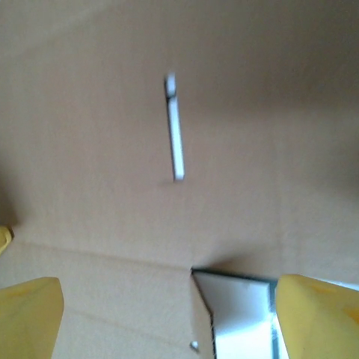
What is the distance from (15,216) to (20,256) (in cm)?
3.9

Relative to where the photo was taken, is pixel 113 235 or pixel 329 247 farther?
pixel 113 235

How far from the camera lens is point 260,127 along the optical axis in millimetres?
144

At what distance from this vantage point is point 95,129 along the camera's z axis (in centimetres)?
20.0

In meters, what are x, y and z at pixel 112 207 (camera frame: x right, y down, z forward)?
(-0.046, 0.019, 0.200)

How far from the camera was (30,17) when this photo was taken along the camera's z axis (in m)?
0.22

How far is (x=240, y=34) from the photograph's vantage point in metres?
0.14

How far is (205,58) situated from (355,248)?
113 mm

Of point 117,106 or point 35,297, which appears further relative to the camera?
point 117,106

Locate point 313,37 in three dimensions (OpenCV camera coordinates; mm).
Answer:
(56, -60, 128)

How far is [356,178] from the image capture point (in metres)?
0.13

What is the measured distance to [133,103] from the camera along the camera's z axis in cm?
18.1

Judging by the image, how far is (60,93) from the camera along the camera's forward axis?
0.21m

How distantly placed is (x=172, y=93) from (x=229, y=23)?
45 millimetres

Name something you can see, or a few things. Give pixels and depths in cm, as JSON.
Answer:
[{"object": "paper box", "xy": [95, 195], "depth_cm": 20.8}]

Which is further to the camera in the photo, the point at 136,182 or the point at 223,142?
the point at 136,182

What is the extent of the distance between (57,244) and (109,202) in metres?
0.07

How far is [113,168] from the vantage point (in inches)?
7.70
